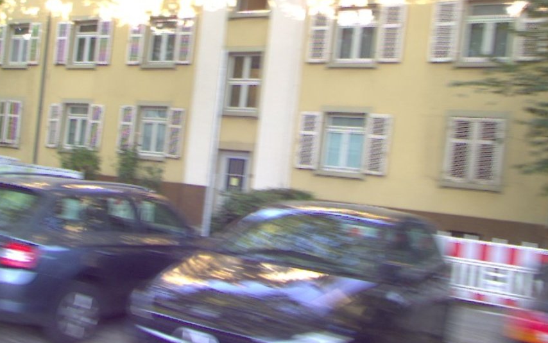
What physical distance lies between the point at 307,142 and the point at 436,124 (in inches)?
140

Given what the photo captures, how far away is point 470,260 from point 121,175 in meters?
11.1

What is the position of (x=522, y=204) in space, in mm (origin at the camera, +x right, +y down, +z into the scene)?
(5925, 778, 15762)

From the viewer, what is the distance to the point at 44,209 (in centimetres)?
543

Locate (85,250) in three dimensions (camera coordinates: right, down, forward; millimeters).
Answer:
(-1733, 702, 5672)

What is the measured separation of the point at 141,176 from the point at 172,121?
6.91ft

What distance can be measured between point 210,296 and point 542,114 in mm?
11231

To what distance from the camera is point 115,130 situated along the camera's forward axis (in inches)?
849

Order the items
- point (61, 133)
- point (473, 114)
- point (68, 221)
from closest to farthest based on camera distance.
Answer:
point (68, 221)
point (473, 114)
point (61, 133)

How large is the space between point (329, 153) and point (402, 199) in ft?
8.07

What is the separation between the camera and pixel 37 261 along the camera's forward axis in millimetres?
5227

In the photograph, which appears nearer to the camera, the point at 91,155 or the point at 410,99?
the point at 410,99

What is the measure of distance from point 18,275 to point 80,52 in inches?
766

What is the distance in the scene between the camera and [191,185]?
19758 mm

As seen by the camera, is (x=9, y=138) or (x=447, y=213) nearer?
(x=447, y=213)

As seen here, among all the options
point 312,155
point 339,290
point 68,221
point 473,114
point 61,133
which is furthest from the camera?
point 61,133

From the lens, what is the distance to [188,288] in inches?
178

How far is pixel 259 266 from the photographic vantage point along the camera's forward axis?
16.4 feet

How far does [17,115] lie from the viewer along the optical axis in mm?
23679

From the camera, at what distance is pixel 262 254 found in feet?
17.7

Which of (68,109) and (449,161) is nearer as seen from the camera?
(449,161)

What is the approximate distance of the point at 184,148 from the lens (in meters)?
20.2

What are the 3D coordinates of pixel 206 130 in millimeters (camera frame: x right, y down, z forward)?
(-2110, -1220, 19684)
